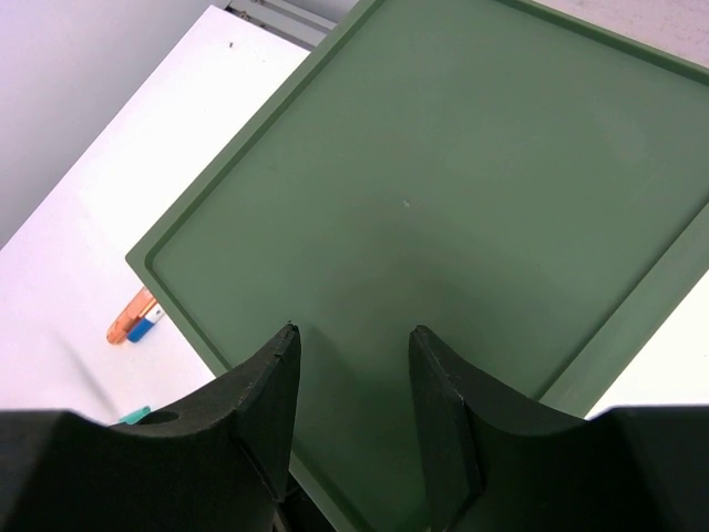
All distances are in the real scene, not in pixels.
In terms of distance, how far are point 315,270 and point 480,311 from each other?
0.065 metres

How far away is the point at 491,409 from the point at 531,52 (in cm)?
15.1

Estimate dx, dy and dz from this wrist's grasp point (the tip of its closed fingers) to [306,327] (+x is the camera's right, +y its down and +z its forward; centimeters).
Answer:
(-1.9, 0.0, 1.8)

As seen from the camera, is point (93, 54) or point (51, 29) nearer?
point (51, 29)

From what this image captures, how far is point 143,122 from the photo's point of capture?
56.7 centimetres

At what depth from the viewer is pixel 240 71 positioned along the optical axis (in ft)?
1.775

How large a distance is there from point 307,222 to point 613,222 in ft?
0.368

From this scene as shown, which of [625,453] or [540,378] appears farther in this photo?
[540,378]

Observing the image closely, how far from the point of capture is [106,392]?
17.77 inches

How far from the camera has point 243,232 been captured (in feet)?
0.619

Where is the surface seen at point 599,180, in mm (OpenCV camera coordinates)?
(82, -32, 149)

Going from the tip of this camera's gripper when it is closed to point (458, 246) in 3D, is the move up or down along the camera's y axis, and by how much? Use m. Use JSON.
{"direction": "up", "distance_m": 0.031}

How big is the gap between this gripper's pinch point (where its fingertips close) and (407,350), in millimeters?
20

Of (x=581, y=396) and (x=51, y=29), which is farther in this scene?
(x=51, y=29)

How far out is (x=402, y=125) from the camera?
180mm

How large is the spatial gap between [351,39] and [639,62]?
0.393 feet

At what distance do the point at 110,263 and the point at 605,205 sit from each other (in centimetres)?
52.3

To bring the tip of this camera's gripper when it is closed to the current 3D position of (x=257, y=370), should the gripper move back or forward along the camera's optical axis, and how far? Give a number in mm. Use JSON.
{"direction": "back", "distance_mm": 47}

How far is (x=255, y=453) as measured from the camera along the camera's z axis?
0.266ft

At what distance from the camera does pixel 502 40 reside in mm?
176

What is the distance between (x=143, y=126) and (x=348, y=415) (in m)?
0.553

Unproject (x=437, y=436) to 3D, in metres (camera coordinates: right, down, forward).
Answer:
(0.017, 0.037, 0.099)

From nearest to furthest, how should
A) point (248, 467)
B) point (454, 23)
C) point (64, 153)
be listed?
point (248, 467)
point (454, 23)
point (64, 153)

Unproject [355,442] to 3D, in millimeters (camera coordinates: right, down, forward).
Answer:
(-3, 59, 149)

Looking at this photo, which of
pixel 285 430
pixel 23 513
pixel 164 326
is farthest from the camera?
pixel 164 326

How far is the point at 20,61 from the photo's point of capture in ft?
1.824

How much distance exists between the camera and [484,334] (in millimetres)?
146
